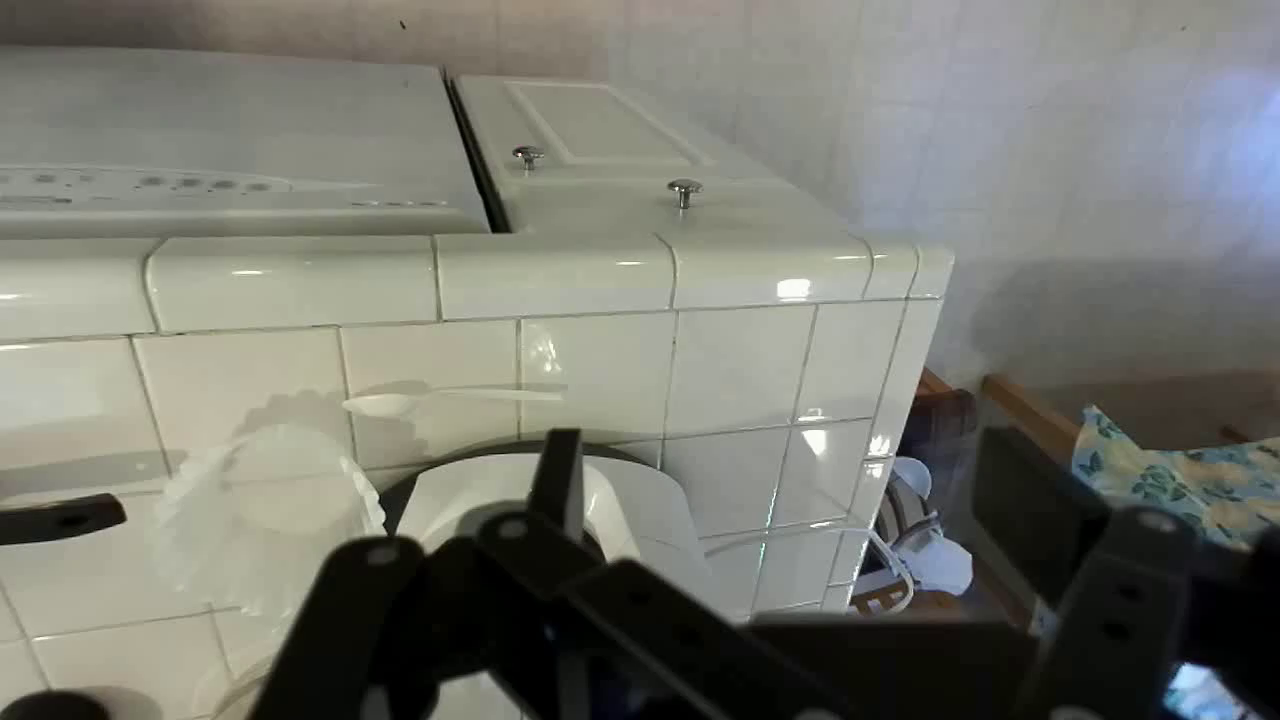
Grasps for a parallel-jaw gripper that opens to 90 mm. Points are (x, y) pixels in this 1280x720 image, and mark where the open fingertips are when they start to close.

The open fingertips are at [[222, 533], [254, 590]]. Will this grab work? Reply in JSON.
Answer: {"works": false, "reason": "slips"}

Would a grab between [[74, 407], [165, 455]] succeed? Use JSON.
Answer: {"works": false, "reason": "misses"}

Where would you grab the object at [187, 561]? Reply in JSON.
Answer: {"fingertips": [[145, 549], [232, 496]]}

